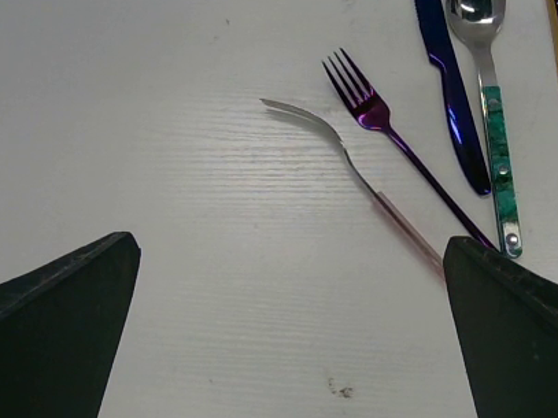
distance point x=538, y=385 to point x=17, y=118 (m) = 0.396
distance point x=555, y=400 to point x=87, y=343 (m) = 0.094
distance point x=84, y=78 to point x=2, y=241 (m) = 0.128
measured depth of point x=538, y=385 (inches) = 3.5
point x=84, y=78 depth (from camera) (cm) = 39.4
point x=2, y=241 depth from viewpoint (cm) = 37.8
